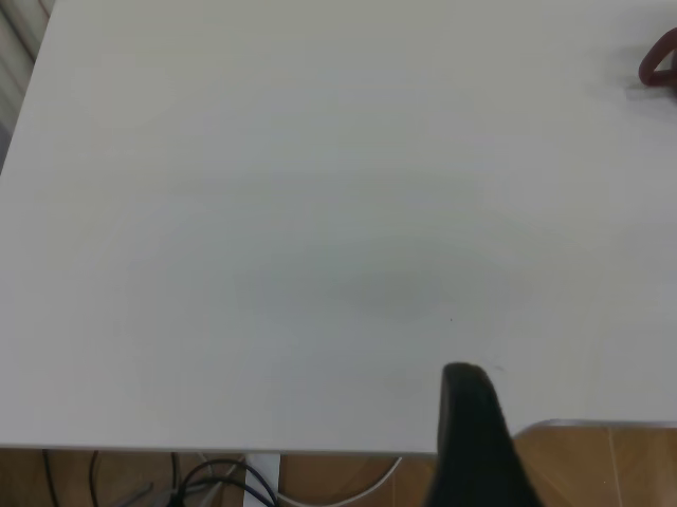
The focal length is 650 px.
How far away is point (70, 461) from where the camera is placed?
1197 mm

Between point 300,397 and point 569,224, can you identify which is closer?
point 300,397

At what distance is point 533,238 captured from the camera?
502 mm

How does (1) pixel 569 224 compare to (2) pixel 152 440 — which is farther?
(1) pixel 569 224

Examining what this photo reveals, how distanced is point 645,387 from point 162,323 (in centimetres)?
34.6

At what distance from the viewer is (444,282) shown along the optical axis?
48.9cm

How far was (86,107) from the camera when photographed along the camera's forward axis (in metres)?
0.580

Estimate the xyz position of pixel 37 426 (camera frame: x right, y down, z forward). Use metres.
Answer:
(-0.214, 0.115, 0.456)

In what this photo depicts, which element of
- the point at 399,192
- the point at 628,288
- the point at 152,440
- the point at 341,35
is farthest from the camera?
the point at 341,35

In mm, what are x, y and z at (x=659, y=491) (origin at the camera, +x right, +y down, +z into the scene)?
(536, 395, 1118)

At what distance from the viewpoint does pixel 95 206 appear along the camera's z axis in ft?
1.749

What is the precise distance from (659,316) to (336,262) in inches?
9.34

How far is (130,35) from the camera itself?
2.023ft

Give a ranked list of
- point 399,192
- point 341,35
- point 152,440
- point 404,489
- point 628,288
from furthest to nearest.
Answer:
point 404,489
point 341,35
point 399,192
point 628,288
point 152,440

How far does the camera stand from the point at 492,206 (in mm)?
517

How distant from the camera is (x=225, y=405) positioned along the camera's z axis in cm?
45.5

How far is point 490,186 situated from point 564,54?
15.8 centimetres

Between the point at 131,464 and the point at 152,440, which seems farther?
the point at 131,464

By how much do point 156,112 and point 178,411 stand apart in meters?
0.269

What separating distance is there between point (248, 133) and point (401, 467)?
2.562ft

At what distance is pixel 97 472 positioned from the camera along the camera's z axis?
1.186m

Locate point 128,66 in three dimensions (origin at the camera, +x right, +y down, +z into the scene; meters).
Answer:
(-0.199, -0.180, 0.600)

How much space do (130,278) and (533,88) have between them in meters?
0.374
